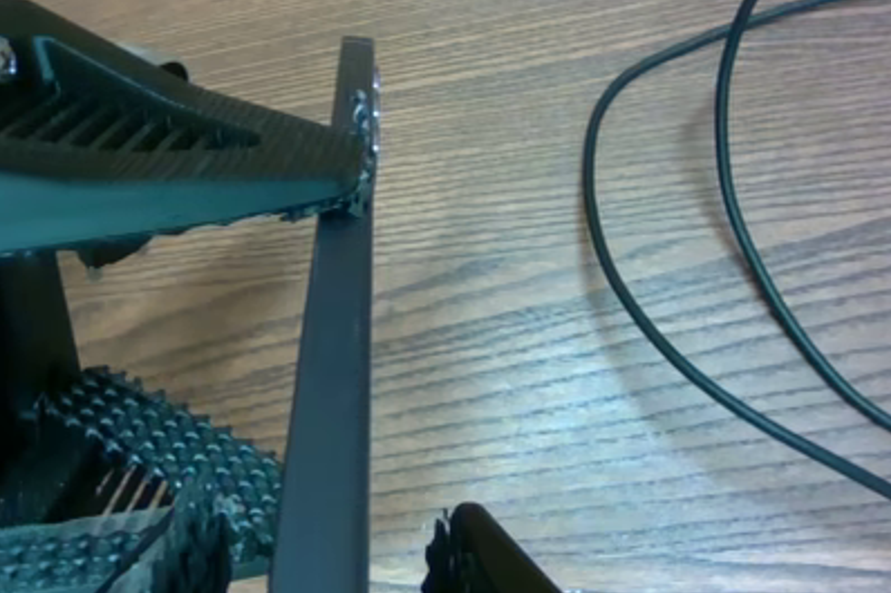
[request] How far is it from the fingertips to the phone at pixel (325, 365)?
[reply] 26 mm, roughly.
